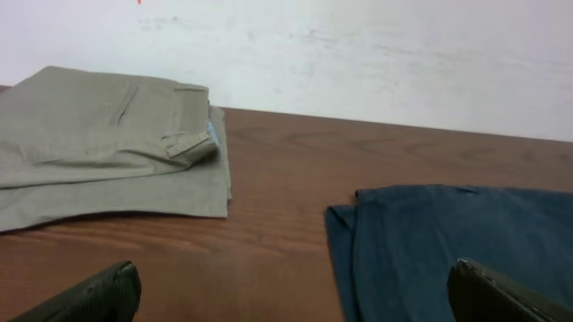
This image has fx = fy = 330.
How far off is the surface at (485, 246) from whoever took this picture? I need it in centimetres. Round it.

Roughly 36 cm from the viewpoint.

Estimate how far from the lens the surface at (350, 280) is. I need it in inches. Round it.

About 12 in.

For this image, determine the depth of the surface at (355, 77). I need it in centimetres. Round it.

Its depth is about 58 cm.

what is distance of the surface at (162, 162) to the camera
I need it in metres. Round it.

I'd say 0.38 m.

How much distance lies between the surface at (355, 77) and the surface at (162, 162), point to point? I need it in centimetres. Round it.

Close to 37 cm.

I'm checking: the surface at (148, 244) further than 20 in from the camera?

No.

